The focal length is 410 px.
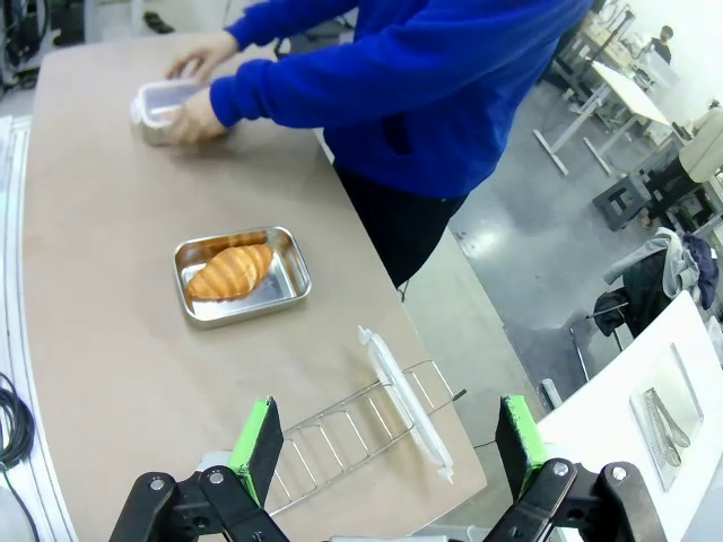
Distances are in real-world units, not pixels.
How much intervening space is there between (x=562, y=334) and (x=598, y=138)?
115.72 inches

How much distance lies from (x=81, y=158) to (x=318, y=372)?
0.570m

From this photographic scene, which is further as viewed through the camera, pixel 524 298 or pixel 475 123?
pixel 524 298

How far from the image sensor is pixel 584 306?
230.1 cm

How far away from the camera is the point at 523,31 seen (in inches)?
16.54

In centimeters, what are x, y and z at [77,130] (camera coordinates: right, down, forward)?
(-55.1, -29.3, 62.4)

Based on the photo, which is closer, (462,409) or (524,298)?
(462,409)

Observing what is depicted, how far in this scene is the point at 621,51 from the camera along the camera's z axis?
314.6cm

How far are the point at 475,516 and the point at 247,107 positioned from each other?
63.70 inches

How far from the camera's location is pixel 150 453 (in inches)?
17.60

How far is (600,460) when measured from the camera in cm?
69.4

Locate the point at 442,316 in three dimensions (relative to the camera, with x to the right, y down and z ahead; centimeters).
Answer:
(37.5, 16.5, 186.1)

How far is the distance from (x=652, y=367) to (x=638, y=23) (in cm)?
491.4

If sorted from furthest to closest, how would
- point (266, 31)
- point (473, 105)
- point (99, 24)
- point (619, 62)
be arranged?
point (619, 62), point (99, 24), point (266, 31), point (473, 105)

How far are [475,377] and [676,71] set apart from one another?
4.606 meters

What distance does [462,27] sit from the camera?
0.423m

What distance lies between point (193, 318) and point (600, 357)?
2343 millimetres

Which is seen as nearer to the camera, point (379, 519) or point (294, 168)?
point (379, 519)

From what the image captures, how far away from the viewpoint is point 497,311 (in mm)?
1998

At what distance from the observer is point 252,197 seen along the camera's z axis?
694 mm

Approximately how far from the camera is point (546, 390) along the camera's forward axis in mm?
1832

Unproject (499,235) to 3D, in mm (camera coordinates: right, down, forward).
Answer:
(819, -268, 2314)

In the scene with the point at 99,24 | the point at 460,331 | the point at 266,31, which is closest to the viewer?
the point at 266,31
